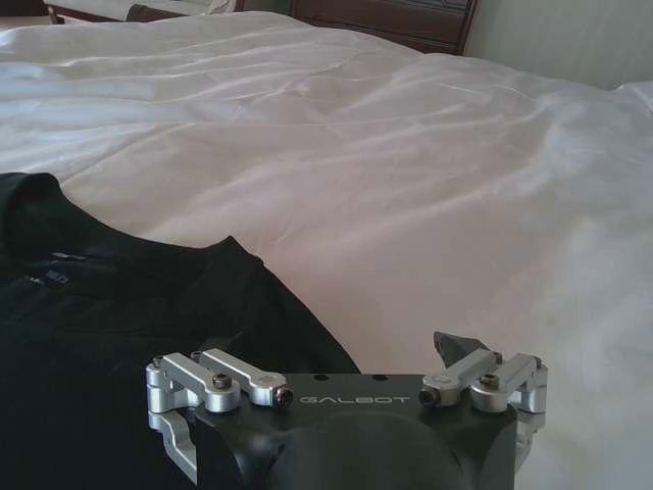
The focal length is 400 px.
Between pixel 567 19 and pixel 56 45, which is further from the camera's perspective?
pixel 567 19

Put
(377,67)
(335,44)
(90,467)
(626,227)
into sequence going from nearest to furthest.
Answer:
(90,467)
(626,227)
(377,67)
(335,44)

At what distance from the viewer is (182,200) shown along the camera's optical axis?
0.319m

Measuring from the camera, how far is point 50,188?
0.980 feet

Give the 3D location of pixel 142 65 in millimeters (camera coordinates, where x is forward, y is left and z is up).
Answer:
(619, 280, 285)

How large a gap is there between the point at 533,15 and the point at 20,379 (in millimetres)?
3227

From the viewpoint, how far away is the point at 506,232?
0.341 metres

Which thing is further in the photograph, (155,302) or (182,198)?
(182,198)

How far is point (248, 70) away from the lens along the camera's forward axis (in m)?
0.642

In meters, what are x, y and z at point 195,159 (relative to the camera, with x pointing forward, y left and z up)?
(0.372, 0.118, 0.082)

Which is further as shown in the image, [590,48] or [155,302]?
[590,48]

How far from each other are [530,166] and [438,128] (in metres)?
0.131

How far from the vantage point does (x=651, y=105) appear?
0.883 m

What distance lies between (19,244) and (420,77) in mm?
703

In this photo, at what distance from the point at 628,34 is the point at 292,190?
10.197ft

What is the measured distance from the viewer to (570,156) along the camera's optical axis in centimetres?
48.8

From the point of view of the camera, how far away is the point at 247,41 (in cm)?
86.9

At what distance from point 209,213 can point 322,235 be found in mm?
90

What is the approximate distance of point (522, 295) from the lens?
28.4 centimetres

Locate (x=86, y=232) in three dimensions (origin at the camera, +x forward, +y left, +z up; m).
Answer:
(0.263, 0.156, 0.010)

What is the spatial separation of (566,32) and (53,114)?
10.124 ft

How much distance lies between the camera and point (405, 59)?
92.6 cm

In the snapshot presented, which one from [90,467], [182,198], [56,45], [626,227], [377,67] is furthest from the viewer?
[377,67]
